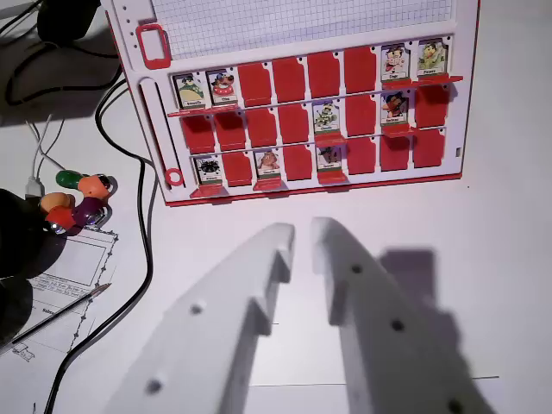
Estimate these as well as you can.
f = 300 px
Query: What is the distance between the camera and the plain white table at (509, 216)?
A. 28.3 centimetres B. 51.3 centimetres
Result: A. 28.3 centimetres
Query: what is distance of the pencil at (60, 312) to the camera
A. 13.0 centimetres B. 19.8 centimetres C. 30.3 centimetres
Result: C. 30.3 centimetres
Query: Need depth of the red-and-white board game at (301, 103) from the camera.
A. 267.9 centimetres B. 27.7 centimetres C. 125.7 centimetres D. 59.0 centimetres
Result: B. 27.7 centimetres
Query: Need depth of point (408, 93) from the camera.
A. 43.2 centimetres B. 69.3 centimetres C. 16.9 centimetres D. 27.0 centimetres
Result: D. 27.0 centimetres
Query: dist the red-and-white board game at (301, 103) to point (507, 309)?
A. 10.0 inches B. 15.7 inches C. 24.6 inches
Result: A. 10.0 inches
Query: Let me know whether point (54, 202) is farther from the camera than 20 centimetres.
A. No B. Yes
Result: B. Yes
